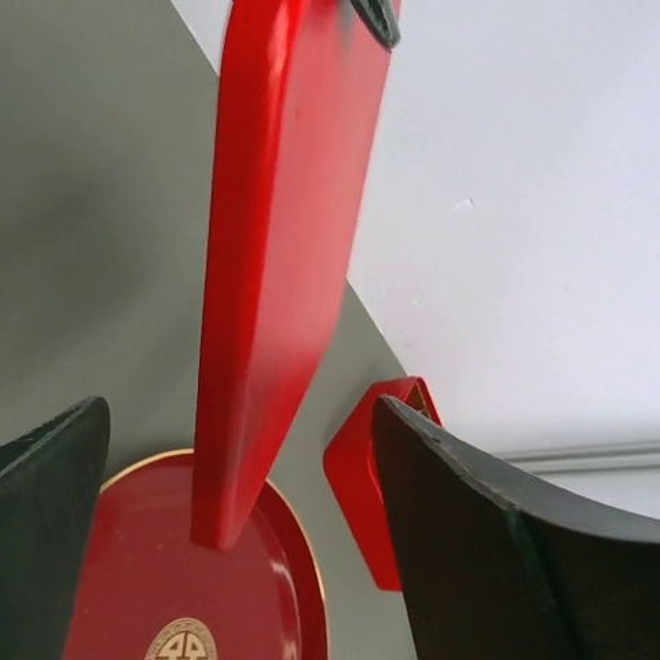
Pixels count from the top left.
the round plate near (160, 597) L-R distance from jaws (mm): 60 to the left
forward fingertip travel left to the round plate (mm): 18
